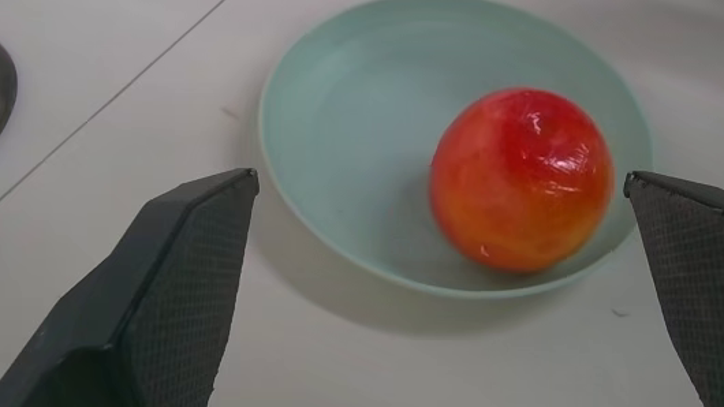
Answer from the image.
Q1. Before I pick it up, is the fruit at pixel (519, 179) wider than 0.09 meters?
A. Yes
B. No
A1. B.

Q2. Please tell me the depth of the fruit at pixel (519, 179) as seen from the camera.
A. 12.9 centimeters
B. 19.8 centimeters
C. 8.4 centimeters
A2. B.

